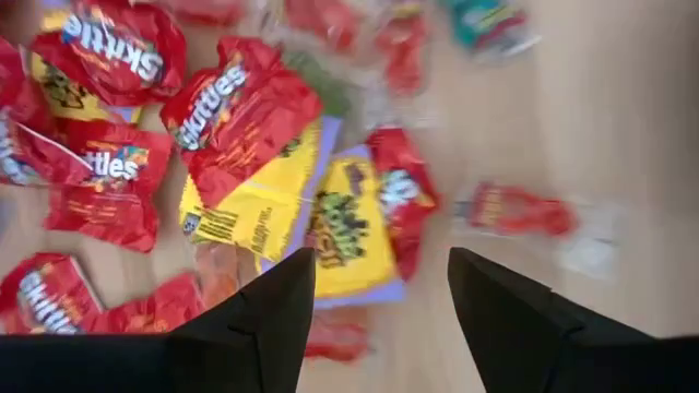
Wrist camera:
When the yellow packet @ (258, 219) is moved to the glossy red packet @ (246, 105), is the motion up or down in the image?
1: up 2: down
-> 1
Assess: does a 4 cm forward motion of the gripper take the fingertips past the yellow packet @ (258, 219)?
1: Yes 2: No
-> 2
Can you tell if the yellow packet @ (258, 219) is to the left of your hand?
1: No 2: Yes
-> 2
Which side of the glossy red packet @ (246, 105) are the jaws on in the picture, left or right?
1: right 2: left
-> 1
